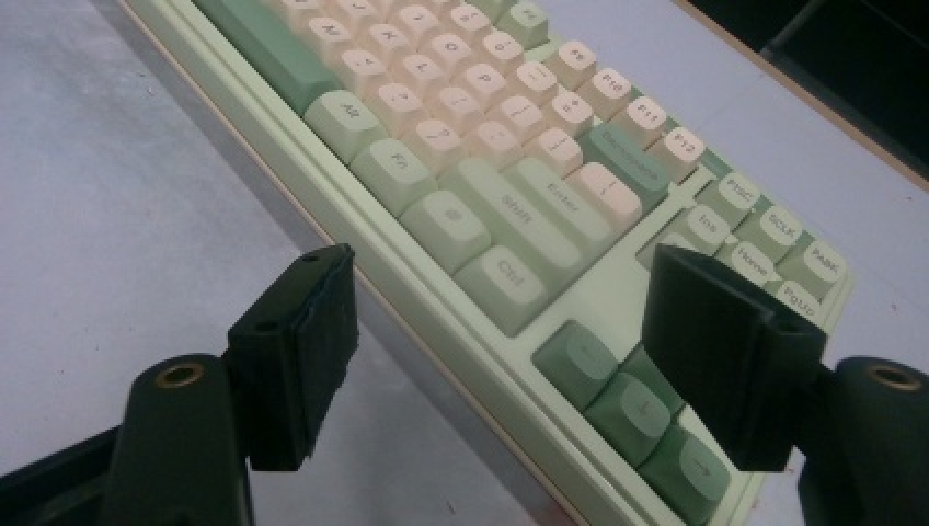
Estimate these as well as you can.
The breadth of the Ctrl key is about 2.2 centimeters.
The picture puts the Ctrl key at a depth of 12.9 centimeters.
The green arrow keys near (629, 413) and the Ctrl key near (505, 283) sit about 4.5 centimeters from each other.
The z-distance from the camera to the green arrow keys is 11.8 centimeters.
